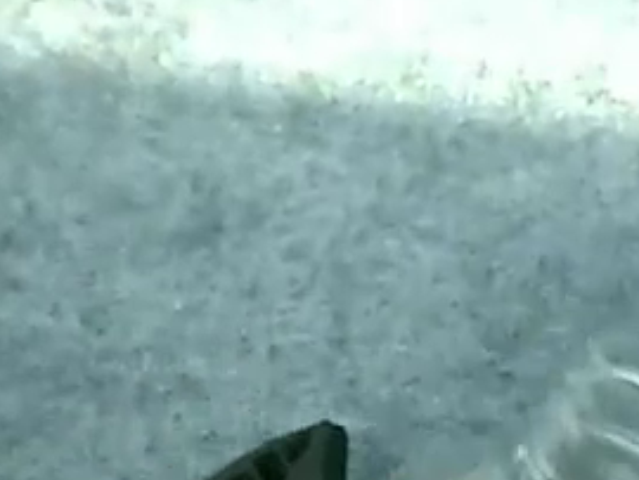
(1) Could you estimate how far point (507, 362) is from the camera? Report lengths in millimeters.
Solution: 142 mm.
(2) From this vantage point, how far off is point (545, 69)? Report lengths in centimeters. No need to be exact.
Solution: 13 cm.
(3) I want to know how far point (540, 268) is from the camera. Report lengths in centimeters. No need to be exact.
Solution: 14 cm.
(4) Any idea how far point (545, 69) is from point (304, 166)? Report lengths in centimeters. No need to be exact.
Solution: 3 cm.
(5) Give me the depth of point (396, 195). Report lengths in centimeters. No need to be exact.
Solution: 14 cm.
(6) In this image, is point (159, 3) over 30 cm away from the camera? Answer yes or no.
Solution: No.
